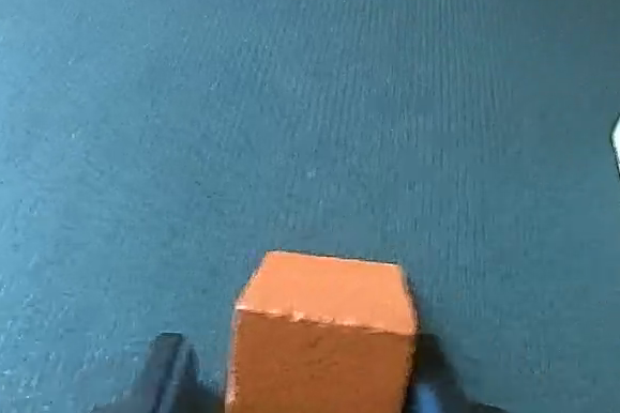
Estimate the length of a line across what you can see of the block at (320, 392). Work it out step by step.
Actual size ≈ 2.9 cm
Edges: (229, 381), (404, 402)
Size in pixels = √((404 - 229)² + (402 - 381)²) = 176 px
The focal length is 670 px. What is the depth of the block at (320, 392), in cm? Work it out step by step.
Distance from the camera = focal length · actual size / size in pixels = 670 · 2.9 / 176 = 11.0 cm
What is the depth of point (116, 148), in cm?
16.0
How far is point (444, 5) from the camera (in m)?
0.201
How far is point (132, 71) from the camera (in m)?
0.178
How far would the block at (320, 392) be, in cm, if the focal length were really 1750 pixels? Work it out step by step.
Distance from the camera = focal length · actual size / size in pixels = 1750 · 2.9 / 176 = 28.8 cm
